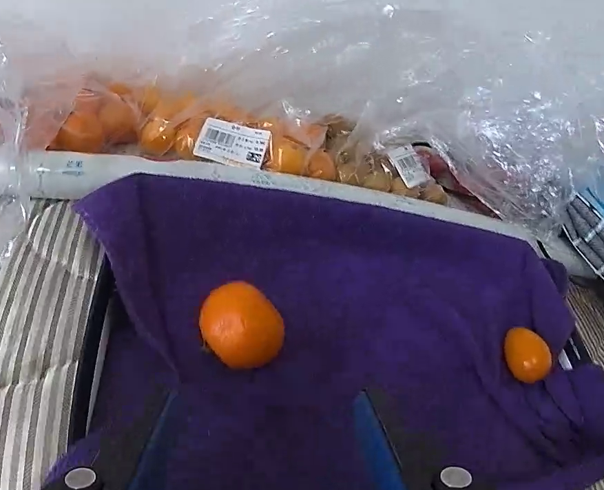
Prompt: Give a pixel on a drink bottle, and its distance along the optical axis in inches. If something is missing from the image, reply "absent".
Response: absent

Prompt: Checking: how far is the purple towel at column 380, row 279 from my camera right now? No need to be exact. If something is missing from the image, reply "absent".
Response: About 11 inches

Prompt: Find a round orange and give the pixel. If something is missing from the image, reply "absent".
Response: column 240, row 324

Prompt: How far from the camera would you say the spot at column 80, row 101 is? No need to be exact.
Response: About 12 inches

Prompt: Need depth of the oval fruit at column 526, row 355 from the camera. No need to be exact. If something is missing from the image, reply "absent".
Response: About 10 inches

